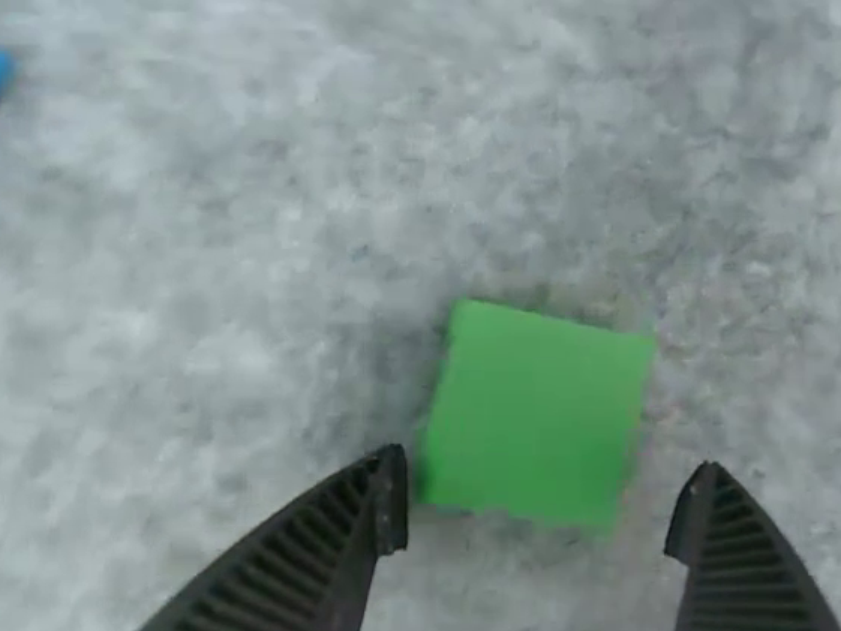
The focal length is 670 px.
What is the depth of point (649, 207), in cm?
12.8
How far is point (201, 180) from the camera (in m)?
0.12
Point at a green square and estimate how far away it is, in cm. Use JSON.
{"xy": [534, 415], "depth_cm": 12.0}
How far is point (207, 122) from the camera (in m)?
0.12
